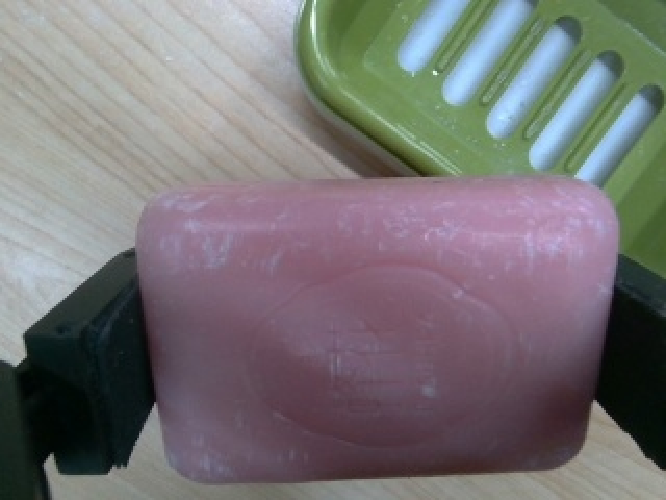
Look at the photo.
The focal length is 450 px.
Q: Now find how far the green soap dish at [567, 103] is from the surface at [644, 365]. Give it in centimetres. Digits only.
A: 10.1
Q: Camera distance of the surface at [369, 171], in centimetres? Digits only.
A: 15.2
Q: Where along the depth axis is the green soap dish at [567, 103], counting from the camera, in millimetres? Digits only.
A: 143
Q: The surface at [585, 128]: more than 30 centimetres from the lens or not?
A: Nope.
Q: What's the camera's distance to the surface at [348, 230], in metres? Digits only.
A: 0.065
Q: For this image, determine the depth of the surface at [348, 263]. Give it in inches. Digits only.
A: 2.6
